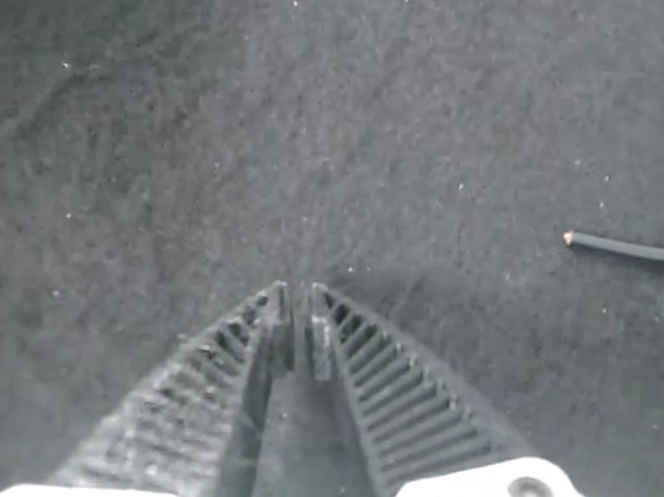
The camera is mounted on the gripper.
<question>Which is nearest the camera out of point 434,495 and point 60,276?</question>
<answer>point 434,495</answer>
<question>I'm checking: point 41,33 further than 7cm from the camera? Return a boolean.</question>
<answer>true</answer>
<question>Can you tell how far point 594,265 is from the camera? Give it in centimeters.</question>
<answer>13.5cm</answer>
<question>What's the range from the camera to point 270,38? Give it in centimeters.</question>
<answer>14.8cm</answer>
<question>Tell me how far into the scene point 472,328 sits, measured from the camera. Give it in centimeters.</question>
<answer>13.4cm</answer>
